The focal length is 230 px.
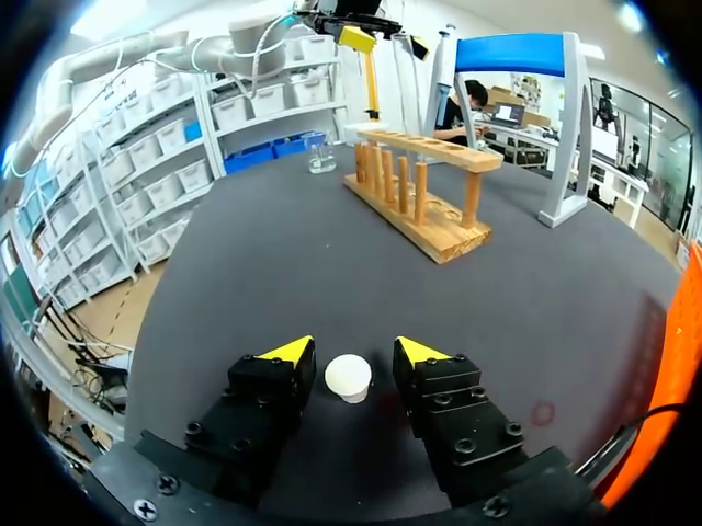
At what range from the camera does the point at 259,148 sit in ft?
6.324

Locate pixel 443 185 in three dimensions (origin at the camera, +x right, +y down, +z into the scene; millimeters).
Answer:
(136, -108, 328)

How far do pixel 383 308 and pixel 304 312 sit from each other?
57 mm

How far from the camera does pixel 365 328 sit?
0.147m

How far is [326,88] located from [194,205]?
1.604 metres

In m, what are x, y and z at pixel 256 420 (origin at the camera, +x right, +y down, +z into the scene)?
(-0.030, 0.049, 0.052)

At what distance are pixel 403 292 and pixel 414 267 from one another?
0.096ft

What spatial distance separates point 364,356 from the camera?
0.130 meters

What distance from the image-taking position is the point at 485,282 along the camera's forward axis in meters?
0.162

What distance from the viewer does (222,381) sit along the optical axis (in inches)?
4.67

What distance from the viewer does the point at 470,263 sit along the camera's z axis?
0.597ft

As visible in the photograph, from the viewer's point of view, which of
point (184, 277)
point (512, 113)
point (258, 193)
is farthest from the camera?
point (512, 113)

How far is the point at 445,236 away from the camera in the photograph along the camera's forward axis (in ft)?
0.638

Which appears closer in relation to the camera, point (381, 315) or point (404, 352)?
point (404, 352)

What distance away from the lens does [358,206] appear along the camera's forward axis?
296mm

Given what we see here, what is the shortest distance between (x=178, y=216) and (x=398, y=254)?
232.5 cm

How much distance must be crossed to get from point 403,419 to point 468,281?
11.5 cm

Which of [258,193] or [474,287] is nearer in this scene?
[474,287]

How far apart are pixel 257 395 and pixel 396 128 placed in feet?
9.276

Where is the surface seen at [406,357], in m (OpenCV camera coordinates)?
(0.022, 0.043, 0.090)

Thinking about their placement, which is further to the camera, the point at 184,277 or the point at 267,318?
the point at 184,277

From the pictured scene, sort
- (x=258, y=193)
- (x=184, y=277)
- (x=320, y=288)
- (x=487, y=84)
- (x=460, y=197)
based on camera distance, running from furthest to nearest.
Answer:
1. (x=487, y=84)
2. (x=258, y=193)
3. (x=460, y=197)
4. (x=184, y=277)
5. (x=320, y=288)

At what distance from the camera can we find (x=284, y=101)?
1.590m
